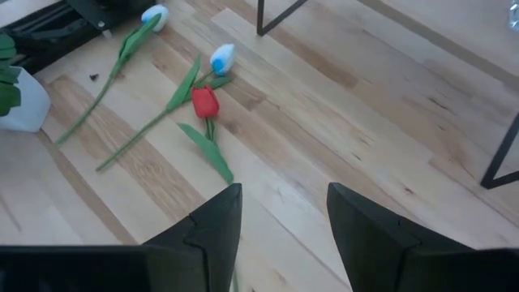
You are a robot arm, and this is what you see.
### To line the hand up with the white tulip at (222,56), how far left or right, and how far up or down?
69 millimeters to the left, then 45 millimeters up

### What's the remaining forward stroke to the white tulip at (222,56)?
318 millimeters

